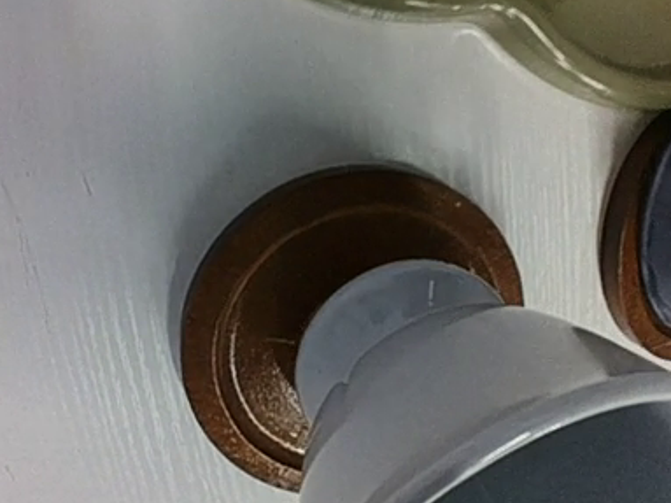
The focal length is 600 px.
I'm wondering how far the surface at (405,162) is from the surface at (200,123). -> approx. 0.061 meters
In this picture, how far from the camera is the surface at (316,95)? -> approx. 0.164 meters
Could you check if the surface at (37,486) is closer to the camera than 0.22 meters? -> yes
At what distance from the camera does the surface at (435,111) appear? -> approx. 0.174 meters
